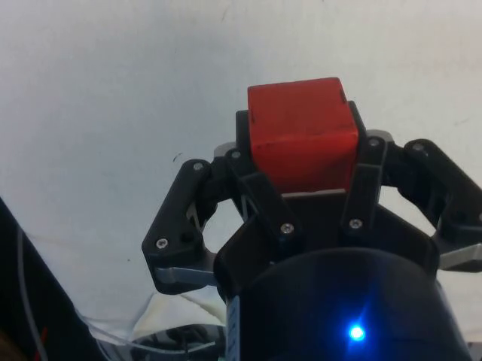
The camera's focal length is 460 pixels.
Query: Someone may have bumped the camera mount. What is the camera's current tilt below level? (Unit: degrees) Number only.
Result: 45
